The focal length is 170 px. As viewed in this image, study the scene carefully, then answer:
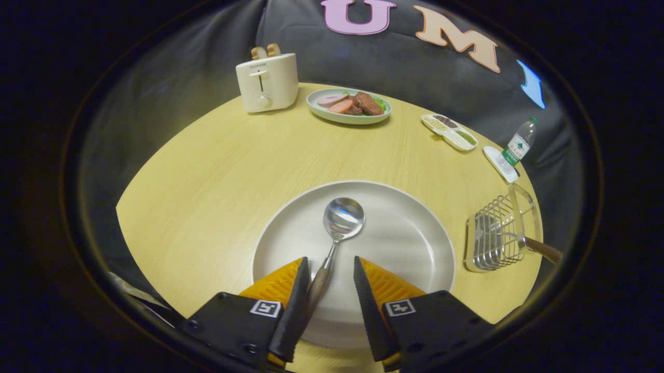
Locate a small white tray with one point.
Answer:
[500, 163]

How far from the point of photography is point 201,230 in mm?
177

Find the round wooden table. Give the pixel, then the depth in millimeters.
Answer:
(218, 171), 245 millimeters

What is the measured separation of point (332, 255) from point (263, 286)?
0.09m

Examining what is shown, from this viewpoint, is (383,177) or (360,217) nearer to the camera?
(360,217)

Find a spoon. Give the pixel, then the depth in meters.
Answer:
[338,228], 0.182 meters

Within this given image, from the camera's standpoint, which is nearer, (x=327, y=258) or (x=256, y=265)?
(x=256, y=265)

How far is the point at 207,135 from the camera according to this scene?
31.2cm

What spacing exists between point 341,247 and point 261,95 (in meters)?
0.40

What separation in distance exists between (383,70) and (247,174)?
624 mm

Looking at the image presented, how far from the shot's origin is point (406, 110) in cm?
42.4

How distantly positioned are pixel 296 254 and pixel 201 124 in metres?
0.52

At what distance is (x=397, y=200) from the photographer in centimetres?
20.3

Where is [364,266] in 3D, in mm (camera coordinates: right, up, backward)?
(25, -71, -129)

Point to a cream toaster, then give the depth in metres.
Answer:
(267, 81), 0.277 metres

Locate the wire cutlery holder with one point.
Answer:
(497, 239)

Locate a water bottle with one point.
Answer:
[520, 142]

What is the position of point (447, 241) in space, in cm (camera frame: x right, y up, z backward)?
(12.8, -6.3, -15.5)

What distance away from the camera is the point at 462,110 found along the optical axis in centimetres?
43.4

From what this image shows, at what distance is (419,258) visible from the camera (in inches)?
6.68

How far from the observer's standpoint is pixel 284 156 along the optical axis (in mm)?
273

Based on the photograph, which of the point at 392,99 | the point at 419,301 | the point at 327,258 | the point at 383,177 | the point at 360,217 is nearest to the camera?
the point at 419,301

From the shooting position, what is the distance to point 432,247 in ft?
0.56
